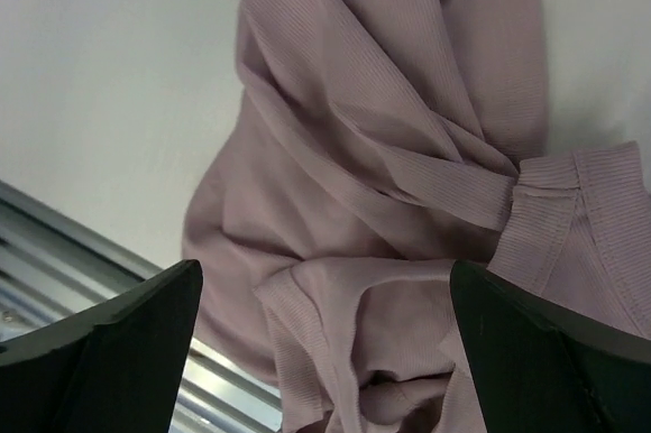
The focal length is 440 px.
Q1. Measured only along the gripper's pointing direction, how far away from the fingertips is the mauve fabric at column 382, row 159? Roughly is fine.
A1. 7 centimetres

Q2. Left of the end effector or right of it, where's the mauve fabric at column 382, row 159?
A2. right

